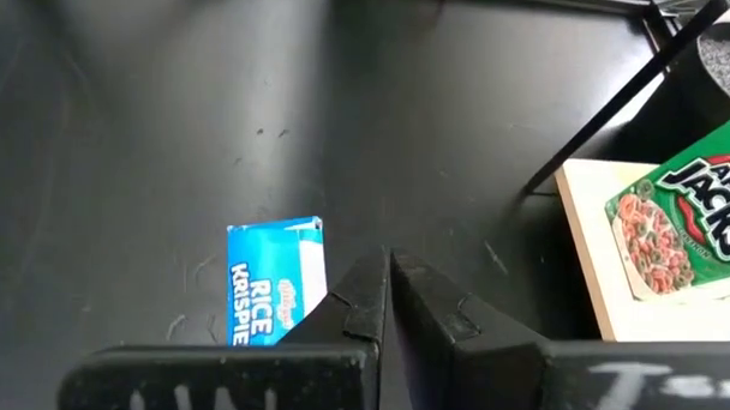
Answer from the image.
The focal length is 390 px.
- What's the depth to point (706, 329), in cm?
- 25.3 cm.
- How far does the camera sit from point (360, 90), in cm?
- 35.8 cm.
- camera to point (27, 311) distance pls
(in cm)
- 23.5 cm.
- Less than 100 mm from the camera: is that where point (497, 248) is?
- No.
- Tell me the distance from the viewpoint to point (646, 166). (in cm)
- 30.7 cm.
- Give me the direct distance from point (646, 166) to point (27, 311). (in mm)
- 447 mm.
